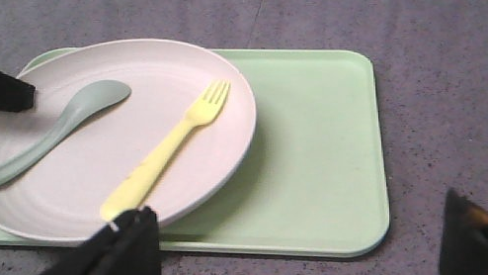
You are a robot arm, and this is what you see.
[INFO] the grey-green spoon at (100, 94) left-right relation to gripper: left
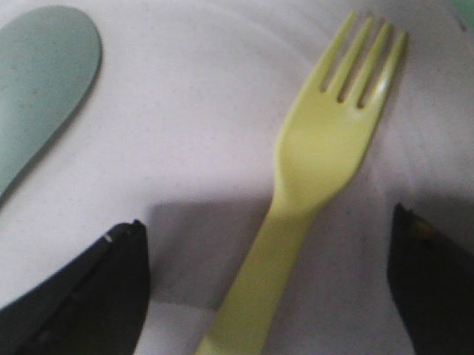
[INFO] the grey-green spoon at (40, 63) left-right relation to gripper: left
